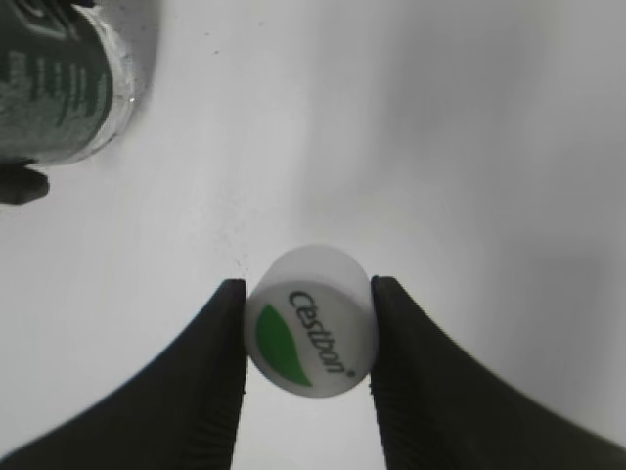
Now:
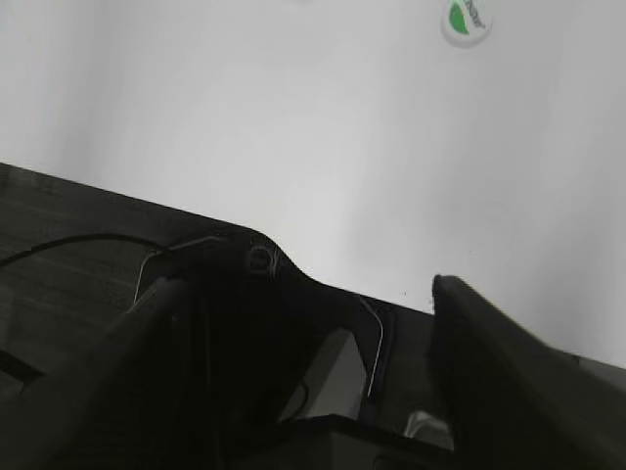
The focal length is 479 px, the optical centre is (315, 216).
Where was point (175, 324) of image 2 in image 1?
on the gripper
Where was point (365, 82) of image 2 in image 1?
[191, 246]
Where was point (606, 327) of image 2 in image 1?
out of view
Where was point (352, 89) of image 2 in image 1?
[171, 257]
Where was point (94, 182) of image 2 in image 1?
out of view
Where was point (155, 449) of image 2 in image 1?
on the gripper
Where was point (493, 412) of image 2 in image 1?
on the gripper
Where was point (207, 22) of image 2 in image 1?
out of view
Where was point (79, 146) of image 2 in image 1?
out of view
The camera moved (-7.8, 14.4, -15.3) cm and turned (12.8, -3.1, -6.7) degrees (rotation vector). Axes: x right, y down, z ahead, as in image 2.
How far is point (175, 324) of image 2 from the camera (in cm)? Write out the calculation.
In image 1: it moves with the camera, so can't triangulate
Depth by eye ≈ 10.8 cm
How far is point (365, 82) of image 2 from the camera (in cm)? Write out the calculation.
In image 1: (191, 246)
Lens distortion: small
Without the rotation = (191, 246) rotated by (-12.8, 3.1, 6.7) degrees = (205, 342)
Disparity in y = 342 − 82 = 260 px
Pixels from centre = 342 − 216 = 126 px
Depth = (focal length × move down − pixels from centre × move ahead) ÷ disparity = (479 × 14.4 − 126 × (-15.3)) ÷ 260 = (6897.6 − (-1927.8)) ÷ 260 = 8825.4 ÷ 260 = 33.9 cm
